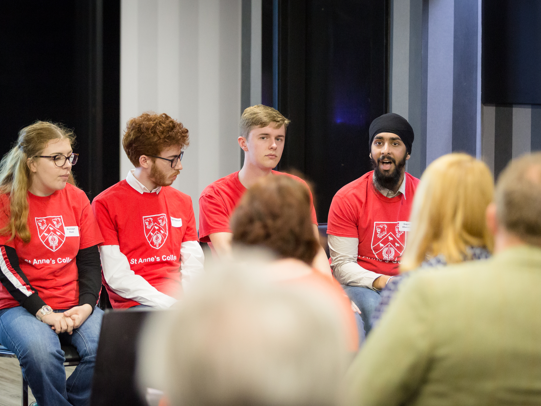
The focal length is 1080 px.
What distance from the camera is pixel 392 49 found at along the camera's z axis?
24.4 ft

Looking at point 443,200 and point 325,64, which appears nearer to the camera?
point 443,200

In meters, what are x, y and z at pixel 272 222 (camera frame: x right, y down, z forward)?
(0.01, 0.04, 2.46)

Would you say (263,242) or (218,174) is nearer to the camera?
(263,242)

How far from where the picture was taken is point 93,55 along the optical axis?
8525 mm

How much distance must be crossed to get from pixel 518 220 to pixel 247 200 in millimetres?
739

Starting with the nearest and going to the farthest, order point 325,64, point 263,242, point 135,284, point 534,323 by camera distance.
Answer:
1. point 534,323
2. point 263,242
3. point 135,284
4. point 325,64

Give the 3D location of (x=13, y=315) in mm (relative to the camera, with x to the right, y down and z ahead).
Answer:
(-1012, 444, 4263)

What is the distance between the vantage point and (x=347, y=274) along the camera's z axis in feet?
17.2

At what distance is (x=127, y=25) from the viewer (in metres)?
8.64

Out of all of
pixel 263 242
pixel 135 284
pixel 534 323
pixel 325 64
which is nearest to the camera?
pixel 534 323

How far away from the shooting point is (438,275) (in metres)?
1.92

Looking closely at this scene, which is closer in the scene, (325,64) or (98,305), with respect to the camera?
(98,305)

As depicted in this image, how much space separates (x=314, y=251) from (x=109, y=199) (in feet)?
8.04

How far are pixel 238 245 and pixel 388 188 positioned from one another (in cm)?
317

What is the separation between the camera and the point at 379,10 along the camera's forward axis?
24.9ft

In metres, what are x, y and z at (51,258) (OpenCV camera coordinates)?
(-0.92, 0.23, 4.53)

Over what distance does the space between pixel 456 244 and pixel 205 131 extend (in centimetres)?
696

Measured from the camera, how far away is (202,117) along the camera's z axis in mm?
9274

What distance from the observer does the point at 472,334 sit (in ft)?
6.12

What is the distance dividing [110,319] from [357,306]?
2257 millimetres

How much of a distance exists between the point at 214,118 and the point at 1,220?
16.6 ft

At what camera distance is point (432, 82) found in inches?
266
